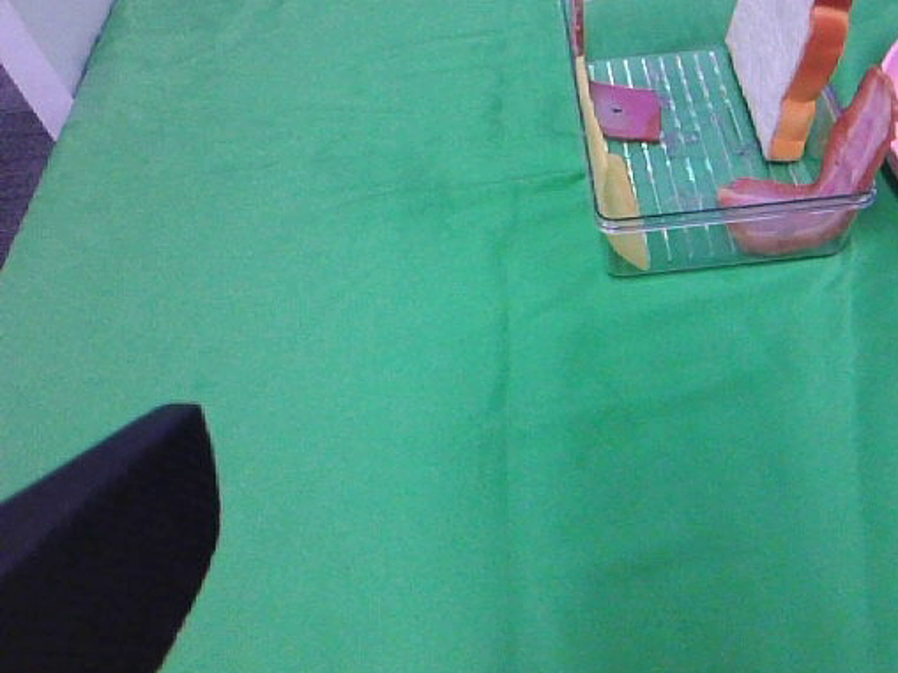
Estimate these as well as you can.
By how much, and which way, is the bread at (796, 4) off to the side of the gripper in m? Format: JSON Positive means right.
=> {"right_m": 0.121}
